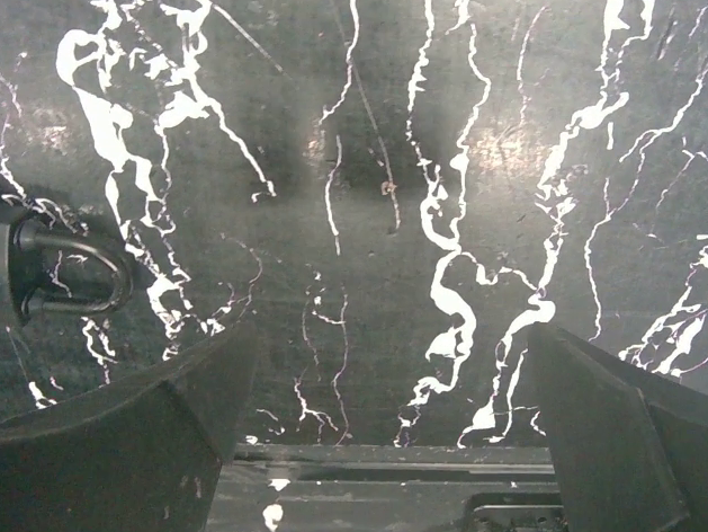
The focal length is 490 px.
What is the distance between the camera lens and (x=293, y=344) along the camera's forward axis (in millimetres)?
253

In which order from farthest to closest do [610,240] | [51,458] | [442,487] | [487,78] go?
[442,487] → [610,240] → [487,78] → [51,458]

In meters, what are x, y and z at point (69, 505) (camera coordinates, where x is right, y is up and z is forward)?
(-0.039, -0.033, 0.069)

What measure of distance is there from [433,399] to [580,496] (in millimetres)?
168

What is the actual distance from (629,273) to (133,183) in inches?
9.06

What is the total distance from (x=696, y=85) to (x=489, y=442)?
21.6cm

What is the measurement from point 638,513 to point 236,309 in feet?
0.64

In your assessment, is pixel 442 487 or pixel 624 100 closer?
pixel 624 100

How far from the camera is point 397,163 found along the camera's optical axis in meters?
0.20

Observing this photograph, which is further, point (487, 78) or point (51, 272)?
point (51, 272)

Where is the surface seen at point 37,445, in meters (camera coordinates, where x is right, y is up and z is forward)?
(-0.039, -0.022, 0.064)

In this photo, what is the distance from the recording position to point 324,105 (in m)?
0.19

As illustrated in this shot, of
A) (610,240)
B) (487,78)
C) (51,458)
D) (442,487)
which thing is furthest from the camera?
(442,487)

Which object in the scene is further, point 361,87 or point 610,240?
point 610,240

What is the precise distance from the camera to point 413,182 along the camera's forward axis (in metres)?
0.21

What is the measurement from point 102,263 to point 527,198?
0.611 ft

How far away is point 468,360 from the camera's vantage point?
256 mm

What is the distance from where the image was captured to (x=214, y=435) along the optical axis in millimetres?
120

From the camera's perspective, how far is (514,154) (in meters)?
0.20

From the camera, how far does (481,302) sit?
23.7 centimetres

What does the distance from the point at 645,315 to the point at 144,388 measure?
239 millimetres

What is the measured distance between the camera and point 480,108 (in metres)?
0.19

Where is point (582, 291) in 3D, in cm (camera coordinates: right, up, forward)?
(11.4, -1.3, 23.3)
